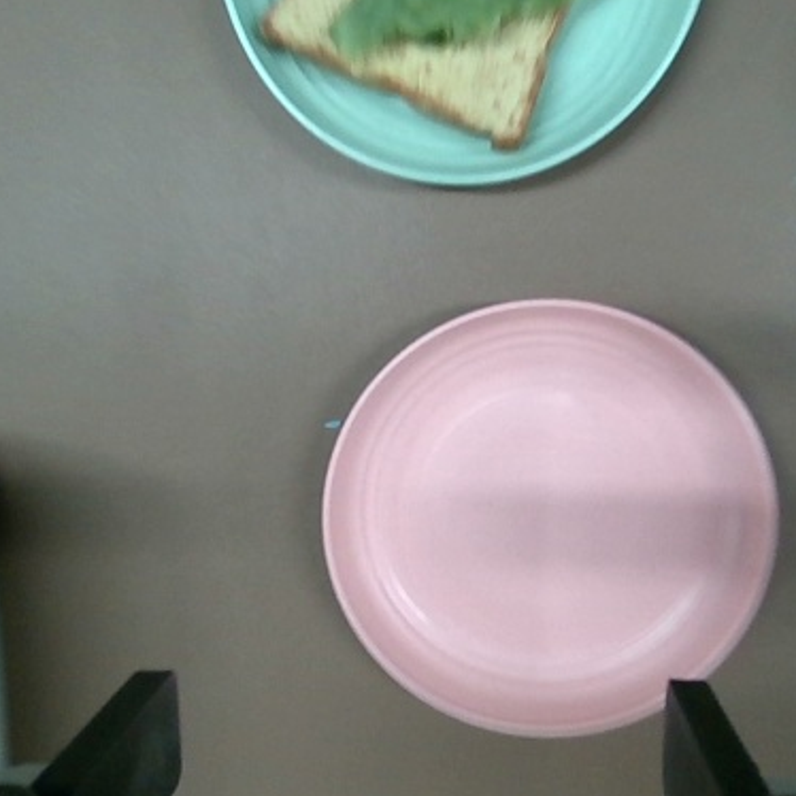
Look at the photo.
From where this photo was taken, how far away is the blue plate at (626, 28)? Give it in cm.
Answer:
34.4 centimeters
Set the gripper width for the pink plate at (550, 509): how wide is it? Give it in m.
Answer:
0.205 meters
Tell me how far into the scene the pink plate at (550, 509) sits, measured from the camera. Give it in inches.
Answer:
15.2 inches
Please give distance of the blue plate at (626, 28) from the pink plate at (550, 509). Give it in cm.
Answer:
21.2 centimeters
